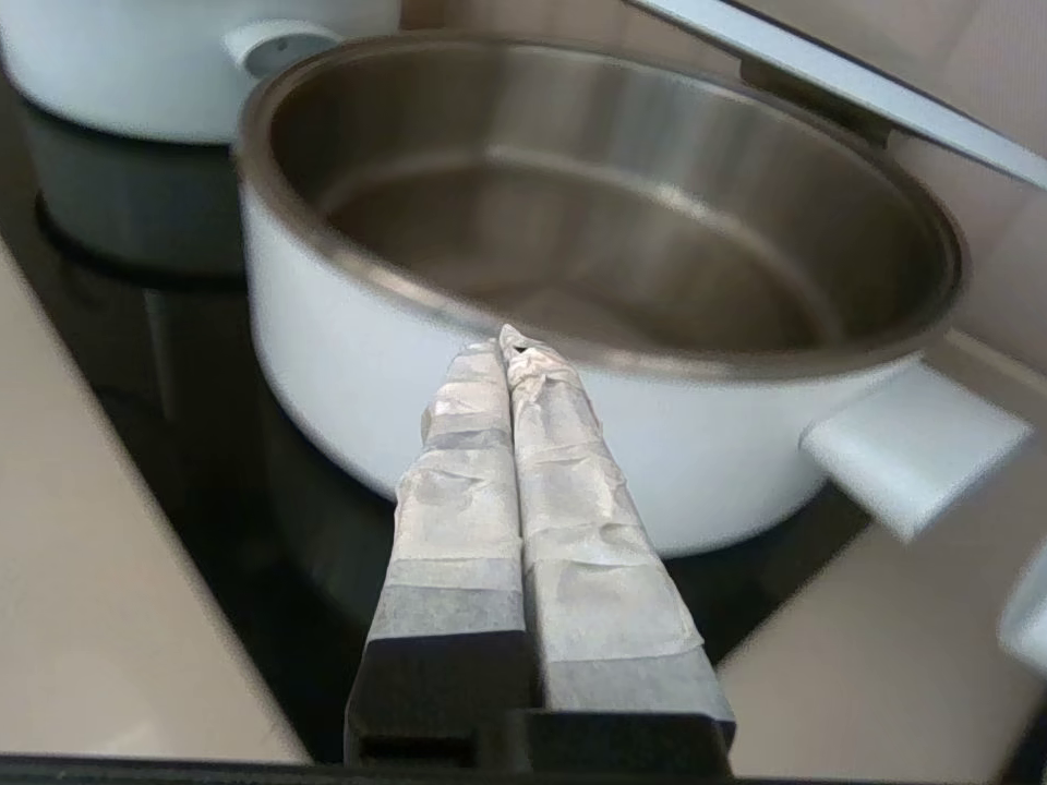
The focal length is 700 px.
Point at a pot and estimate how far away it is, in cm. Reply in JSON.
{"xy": [560, 189], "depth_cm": 47.1}
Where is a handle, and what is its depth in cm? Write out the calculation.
Pixel: (918, 439)
Endpoints: (871, 392), (968, 489)
Span in pixels = sqrt((968 - 871)^2 + (489 - 392)^2) = 137 px
True span: about 4.4 cm
Depth = focal length * true span / span in pixels = 700 * 4.4 / 137 = 22.5 cm
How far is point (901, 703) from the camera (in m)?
0.255
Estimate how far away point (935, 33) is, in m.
0.402
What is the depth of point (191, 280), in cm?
40.3
